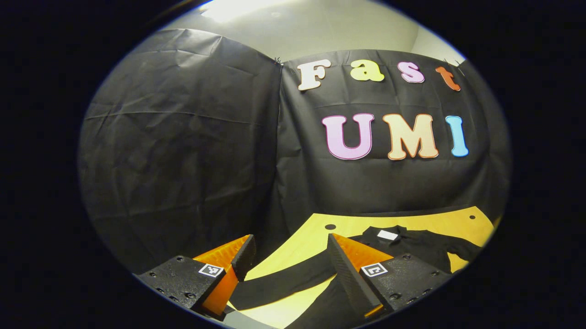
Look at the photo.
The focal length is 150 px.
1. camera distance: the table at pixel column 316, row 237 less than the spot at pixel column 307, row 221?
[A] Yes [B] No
[A] Yes
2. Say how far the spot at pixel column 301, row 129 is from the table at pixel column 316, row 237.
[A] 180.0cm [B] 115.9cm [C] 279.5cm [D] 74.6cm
[D] 74.6cm
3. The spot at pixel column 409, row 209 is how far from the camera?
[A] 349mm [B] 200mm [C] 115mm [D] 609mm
[D] 609mm
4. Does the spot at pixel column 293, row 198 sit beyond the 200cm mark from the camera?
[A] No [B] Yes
[A] No
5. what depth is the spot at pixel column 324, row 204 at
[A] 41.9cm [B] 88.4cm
[B] 88.4cm
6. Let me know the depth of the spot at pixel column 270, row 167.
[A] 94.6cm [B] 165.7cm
[A] 94.6cm
